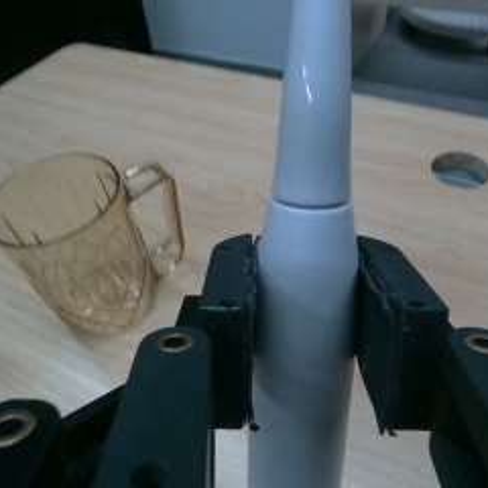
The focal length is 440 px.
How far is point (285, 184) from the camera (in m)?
0.09
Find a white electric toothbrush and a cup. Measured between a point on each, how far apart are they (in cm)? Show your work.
White electric toothbrush: at (308, 245), depth: about 8.6 cm
Cup: at (92, 253), depth: about 24.1 cm
Difference in the image plane: about 10.2 cm
Depth difference = 24.1 - 8.6 = 15.5 cm
Straight-line distance = sqrt(difference in the image plane^2 + depth difference^2) = sqrt(10.2^2 + 15.5^2) = 18.6 cm
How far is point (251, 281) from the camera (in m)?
0.09
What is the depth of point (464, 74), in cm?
152.7
